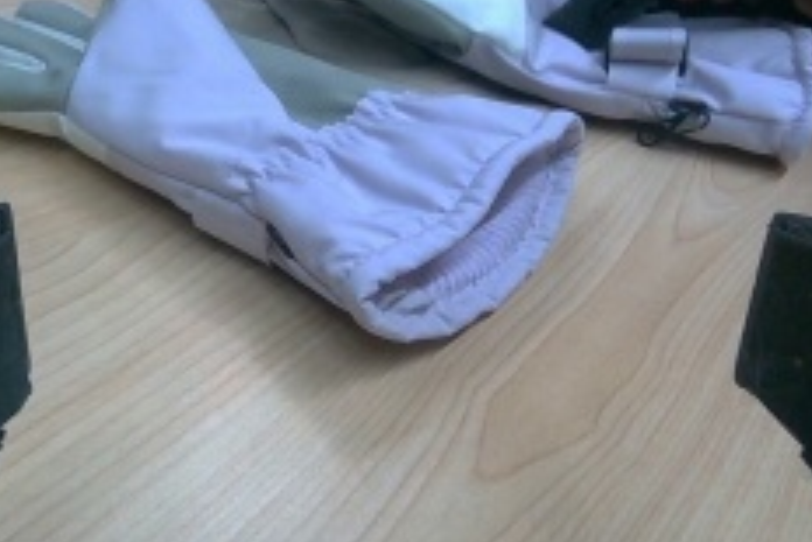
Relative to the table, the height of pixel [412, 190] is 3.1 cm.
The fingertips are 6.4 cm off the table.
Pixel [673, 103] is 1.7 cm above the table.
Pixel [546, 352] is 0.0 cm above the table.
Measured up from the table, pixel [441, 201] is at 3.2 cm.
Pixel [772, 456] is 0.0 cm above the table.
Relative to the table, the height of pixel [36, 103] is 2.0 cm.
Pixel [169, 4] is 5.0 cm above the table.
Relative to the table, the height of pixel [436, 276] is 1.8 cm.
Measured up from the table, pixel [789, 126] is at 1.8 cm.
